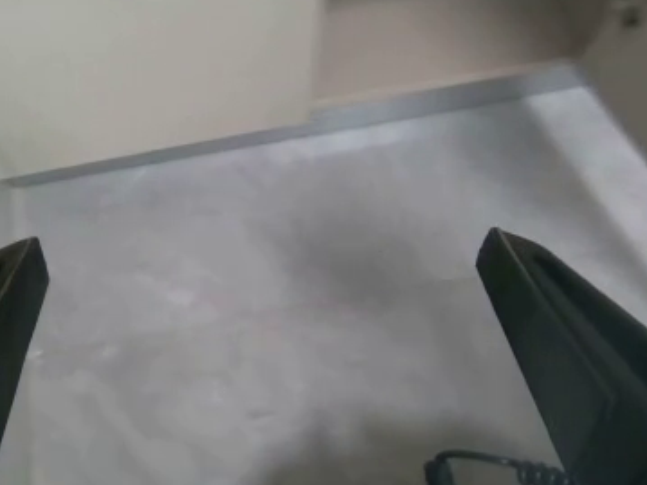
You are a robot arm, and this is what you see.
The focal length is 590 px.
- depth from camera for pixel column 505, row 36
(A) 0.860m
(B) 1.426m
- (A)
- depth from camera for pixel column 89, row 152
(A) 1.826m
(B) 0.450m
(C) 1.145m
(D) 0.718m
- (D)
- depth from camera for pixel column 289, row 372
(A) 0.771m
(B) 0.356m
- (A)
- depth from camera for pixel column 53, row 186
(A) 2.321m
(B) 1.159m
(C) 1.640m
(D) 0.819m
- (D)
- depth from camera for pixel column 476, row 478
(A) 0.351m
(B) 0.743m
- (B)
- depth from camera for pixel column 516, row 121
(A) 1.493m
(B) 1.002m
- (B)
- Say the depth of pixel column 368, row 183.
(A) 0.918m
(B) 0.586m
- (A)
